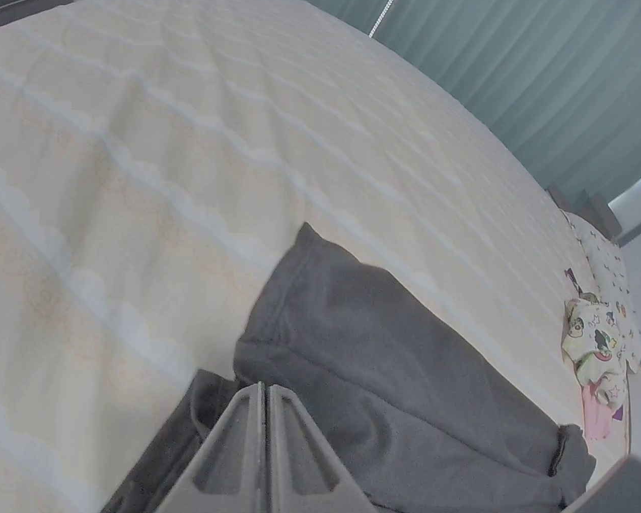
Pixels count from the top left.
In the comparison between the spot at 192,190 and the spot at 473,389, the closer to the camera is the spot at 192,190.
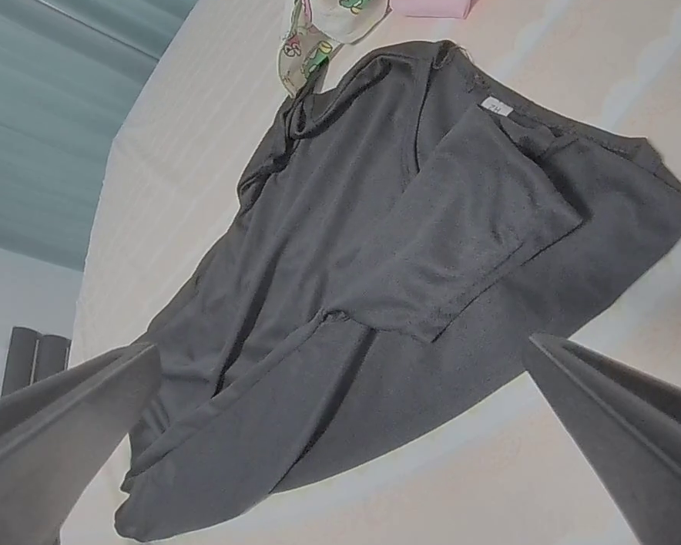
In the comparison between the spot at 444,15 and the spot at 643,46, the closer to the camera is the spot at 643,46.
